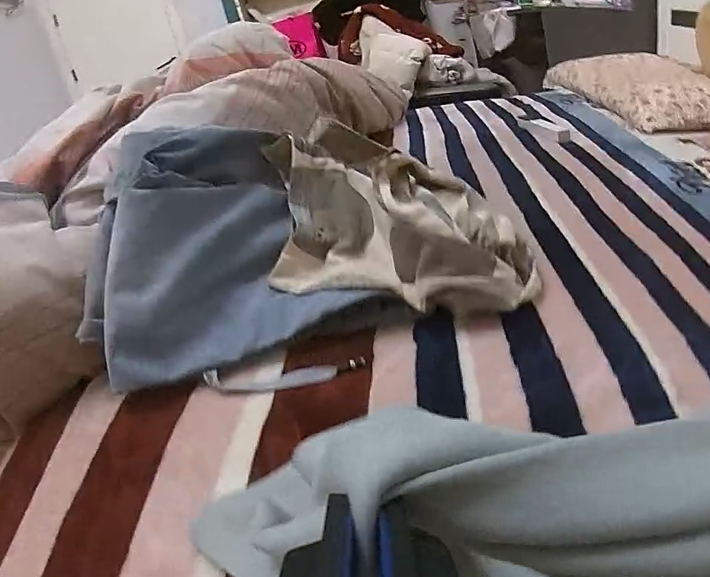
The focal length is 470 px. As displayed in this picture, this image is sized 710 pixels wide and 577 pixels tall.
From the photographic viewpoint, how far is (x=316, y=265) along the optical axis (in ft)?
1.340

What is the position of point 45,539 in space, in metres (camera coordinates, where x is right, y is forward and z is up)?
(-0.234, 0.253, -0.171)

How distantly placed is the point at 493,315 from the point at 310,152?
22.4cm

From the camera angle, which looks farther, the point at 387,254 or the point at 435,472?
the point at 387,254

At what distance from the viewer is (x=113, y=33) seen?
2.606 metres

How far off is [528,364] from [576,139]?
654 mm

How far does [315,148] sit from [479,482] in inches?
14.91

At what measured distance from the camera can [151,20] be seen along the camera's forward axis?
2583mm

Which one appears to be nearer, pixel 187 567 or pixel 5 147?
pixel 187 567

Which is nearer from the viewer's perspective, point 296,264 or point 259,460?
point 259,460

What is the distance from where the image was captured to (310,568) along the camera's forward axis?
0.258 feet

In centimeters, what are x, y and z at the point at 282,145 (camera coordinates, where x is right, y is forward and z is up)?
(-6.9, 43.4, 13.9)

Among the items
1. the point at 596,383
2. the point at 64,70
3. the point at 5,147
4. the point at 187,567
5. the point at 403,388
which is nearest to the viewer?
the point at 187,567

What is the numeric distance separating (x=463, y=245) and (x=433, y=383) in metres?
0.109

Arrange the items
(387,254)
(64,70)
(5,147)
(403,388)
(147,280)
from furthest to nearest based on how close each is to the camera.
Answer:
(64,70) > (5,147) > (387,254) > (147,280) > (403,388)

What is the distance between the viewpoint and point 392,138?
3.231 ft

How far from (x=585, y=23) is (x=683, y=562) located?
1.592 metres

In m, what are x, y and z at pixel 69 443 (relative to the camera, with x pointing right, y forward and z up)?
(-0.255, 0.341, -0.124)

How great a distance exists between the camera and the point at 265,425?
31.7cm

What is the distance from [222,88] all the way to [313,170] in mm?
339

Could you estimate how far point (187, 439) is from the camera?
12.57 inches

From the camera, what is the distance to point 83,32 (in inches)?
101.13

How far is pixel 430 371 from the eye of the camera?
1.083 feet
